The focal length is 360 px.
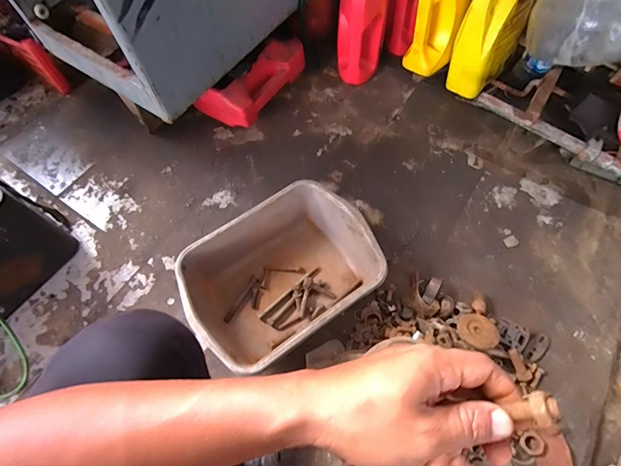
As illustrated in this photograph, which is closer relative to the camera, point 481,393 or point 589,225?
point 481,393

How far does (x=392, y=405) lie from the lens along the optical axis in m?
0.201

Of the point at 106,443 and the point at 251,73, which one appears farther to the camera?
the point at 251,73

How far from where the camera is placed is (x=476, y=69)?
0.824 metres

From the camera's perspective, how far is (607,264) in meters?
0.713

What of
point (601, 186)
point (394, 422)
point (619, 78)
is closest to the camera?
point (394, 422)

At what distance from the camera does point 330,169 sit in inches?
33.87

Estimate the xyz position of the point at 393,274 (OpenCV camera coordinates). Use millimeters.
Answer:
(169, 84, 738)

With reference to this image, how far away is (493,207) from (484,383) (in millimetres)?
651

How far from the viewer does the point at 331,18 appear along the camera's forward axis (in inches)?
36.44

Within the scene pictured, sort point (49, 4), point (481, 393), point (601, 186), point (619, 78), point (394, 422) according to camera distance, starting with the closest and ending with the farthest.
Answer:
point (394, 422), point (481, 393), point (619, 78), point (49, 4), point (601, 186)

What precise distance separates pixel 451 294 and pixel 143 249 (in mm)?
650

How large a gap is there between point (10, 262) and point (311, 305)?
1.797 ft

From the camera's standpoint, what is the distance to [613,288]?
0.694m

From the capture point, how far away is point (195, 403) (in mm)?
219

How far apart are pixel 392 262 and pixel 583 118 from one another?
46.9 cm

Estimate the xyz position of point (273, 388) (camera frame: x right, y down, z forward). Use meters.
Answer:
(-0.022, 0.094, 0.219)

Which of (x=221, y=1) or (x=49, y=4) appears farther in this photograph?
(x=49, y=4)

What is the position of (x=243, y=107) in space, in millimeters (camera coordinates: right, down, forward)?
(-150, -283, 818)

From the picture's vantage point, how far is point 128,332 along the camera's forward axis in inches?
12.04

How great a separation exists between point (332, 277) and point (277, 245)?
5.58 inches

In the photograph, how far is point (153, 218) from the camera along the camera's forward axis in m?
0.817

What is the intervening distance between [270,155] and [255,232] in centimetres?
24.4
